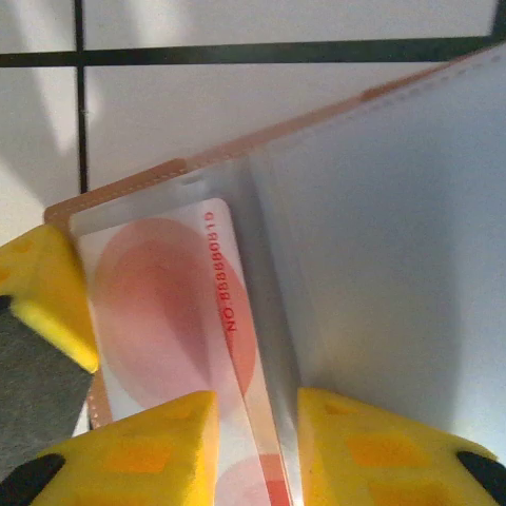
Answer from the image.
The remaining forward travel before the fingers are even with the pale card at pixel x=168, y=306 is 1.9 centimeters.
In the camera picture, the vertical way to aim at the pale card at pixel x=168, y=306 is up.
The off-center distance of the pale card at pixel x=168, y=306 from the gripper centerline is 2.1 centimeters to the left.
